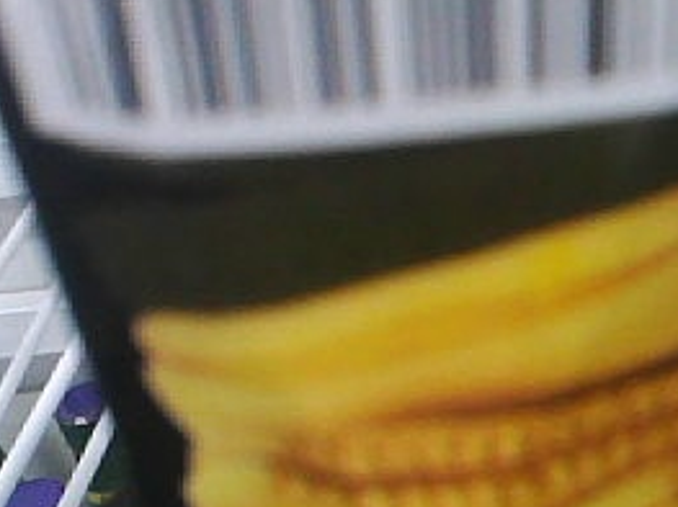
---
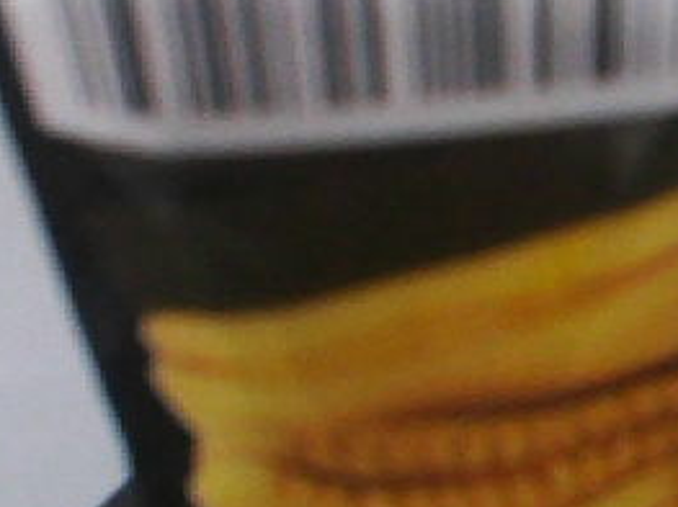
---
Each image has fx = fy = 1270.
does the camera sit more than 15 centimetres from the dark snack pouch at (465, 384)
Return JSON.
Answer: {"answer": false}
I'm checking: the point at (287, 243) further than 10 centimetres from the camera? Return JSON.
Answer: {"answer": false}
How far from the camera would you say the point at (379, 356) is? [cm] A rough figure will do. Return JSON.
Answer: {"answer_cm": 6}
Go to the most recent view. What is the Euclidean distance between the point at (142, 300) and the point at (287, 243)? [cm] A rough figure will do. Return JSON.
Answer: {"answer_cm": 1}
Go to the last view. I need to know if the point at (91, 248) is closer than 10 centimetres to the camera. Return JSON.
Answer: {"answer": true}
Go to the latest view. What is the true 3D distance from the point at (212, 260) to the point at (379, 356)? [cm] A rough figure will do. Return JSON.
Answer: {"answer_cm": 1}
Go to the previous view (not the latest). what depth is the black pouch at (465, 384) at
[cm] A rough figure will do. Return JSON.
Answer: {"answer_cm": 6}
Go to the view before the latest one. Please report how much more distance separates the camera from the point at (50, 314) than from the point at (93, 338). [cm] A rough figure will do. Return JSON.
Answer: {"answer_cm": 55}
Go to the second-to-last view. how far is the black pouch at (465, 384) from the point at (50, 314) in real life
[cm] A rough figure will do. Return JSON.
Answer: {"answer_cm": 57}
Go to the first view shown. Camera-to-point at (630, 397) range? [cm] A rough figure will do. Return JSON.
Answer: {"answer_cm": 6}
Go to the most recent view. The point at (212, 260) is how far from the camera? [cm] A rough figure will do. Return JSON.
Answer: {"answer_cm": 6}
